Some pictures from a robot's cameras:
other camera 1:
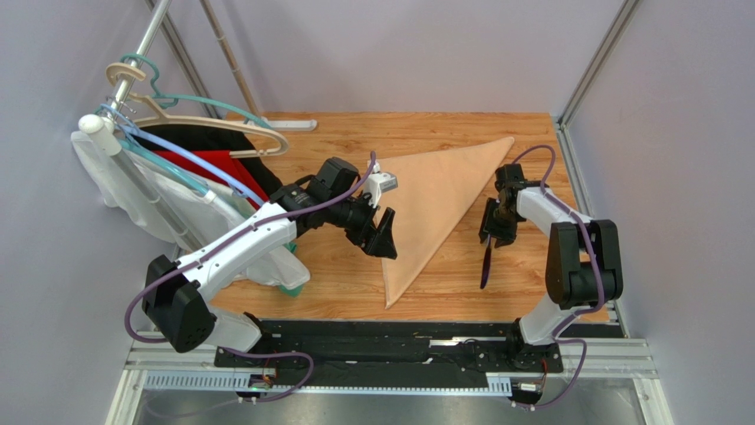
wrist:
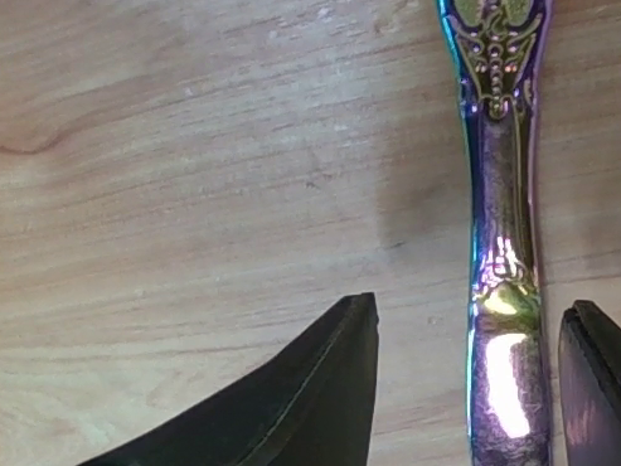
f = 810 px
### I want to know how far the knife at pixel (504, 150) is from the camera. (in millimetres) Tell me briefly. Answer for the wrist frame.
Maybe 129 mm.

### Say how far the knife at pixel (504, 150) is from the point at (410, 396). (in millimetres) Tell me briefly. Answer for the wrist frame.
About 79 mm apart.

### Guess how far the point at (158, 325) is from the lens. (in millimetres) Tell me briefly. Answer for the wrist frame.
Roughly 191 mm from the viewpoint.

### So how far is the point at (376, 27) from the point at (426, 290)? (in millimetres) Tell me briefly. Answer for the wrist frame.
Somewhere around 58 mm.

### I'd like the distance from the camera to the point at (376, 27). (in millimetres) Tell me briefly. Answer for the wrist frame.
Around 130 mm.

